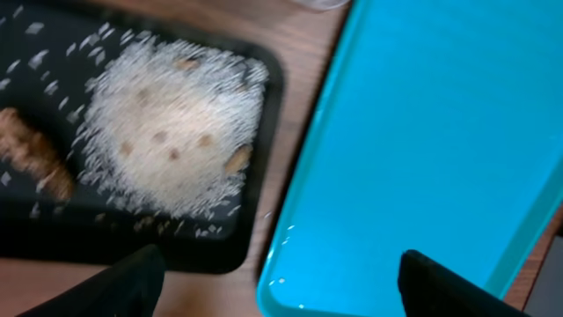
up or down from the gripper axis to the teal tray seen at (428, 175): down
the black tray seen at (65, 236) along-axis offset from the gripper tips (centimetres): 11
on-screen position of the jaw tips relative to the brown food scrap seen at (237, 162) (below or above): below
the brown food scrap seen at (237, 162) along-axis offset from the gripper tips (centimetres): 15
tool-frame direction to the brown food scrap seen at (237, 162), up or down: down
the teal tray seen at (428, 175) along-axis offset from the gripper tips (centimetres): 18
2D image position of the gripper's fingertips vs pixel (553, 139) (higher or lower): lower
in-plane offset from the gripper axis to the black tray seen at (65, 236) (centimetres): left: 18 / down: 9
